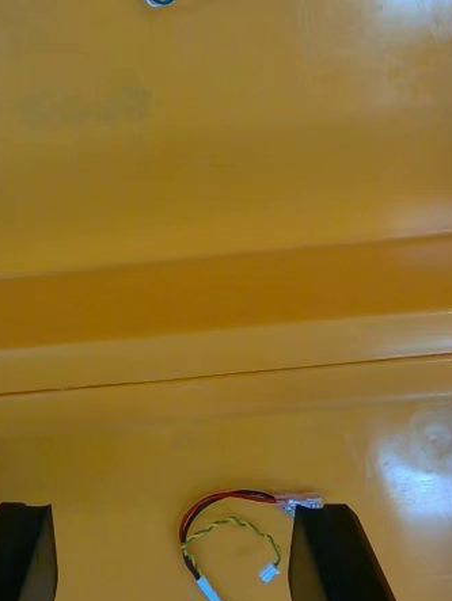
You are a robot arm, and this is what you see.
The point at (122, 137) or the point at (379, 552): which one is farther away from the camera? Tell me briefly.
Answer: Probably the point at (379, 552).
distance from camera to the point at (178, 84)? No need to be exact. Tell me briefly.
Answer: Close to 200 mm.
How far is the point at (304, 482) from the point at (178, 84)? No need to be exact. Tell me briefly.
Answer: Roughly 190 mm in a straight line.
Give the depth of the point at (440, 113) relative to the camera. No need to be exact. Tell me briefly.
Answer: Estimated at 211 mm.
